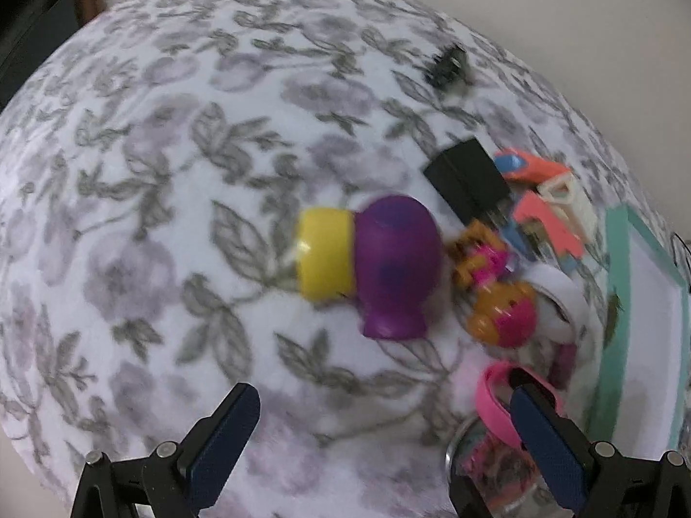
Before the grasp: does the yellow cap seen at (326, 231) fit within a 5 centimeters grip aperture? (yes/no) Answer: yes
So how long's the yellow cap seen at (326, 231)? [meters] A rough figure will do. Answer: 0.04 meters
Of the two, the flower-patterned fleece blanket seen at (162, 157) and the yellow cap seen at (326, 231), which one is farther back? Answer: the flower-patterned fleece blanket
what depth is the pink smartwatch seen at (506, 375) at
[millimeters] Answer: 170 millimeters
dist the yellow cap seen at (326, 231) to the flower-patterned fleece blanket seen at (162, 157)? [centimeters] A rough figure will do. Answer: 14 centimeters
